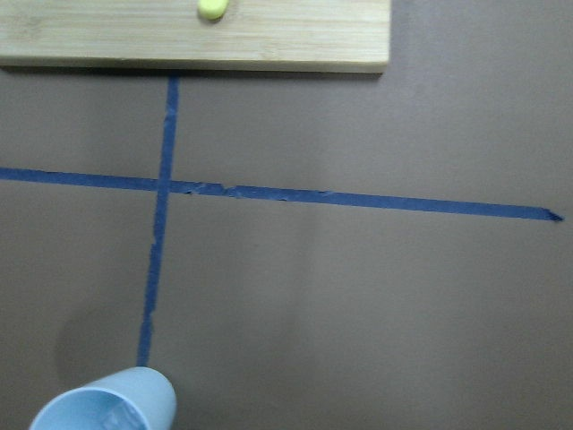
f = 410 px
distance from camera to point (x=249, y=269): 33.2 centimetres
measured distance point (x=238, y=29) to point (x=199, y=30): 3.2 centimetres
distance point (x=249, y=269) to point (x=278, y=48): 17.7 centimetres
